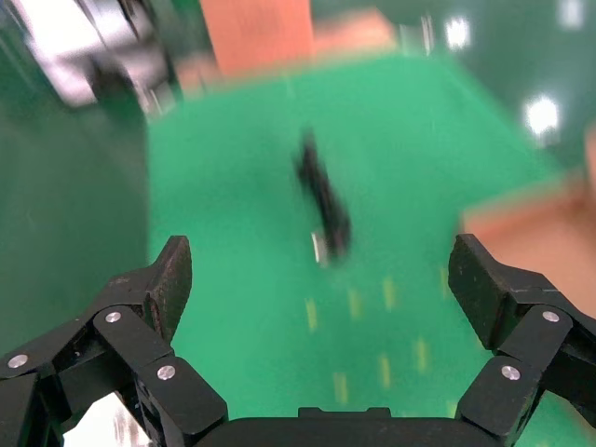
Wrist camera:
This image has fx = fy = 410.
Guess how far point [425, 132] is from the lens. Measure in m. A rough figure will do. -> The camera is 0.59 m from point [425, 132].
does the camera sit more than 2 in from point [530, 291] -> Yes
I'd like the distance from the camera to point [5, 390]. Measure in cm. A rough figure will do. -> Roughly 8 cm from the viewpoint.
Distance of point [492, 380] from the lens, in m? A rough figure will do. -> The depth is 0.08 m.
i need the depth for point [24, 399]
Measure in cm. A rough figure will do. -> Estimated at 8 cm.
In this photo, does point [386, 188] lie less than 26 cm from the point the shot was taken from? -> No
